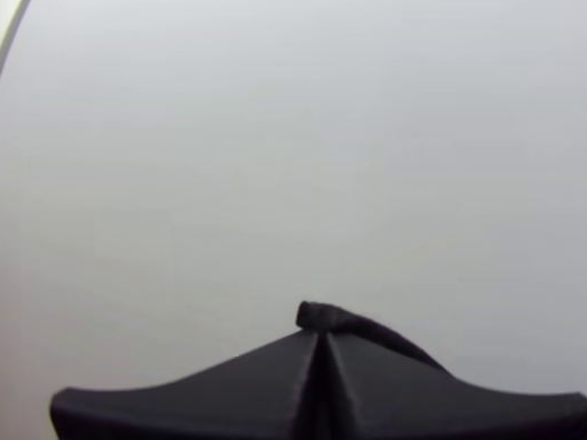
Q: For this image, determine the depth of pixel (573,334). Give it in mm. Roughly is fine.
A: 342 millimetres
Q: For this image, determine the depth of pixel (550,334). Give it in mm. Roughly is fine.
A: 349 millimetres
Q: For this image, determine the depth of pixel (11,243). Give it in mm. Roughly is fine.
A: 496 millimetres
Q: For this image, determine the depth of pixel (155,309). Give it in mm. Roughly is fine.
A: 438 millimetres
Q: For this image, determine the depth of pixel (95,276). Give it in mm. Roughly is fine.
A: 459 millimetres
